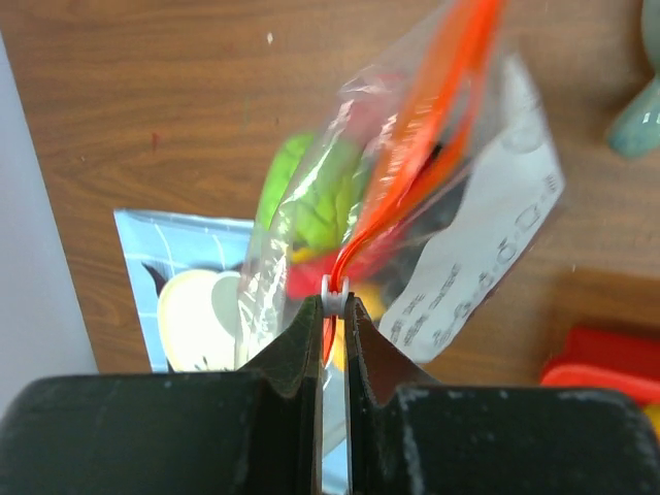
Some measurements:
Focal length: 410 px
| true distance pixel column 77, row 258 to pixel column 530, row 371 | 23.2 inches. |
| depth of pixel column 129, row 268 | 20.1 inches. |
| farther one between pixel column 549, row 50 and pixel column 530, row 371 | Pixel column 530, row 371. |
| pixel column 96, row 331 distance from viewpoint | 24.5 inches. |
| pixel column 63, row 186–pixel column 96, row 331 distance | 9.1 inches. |
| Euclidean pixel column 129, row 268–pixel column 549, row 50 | 19.5 inches. |
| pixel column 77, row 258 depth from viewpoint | 22.6 inches. |
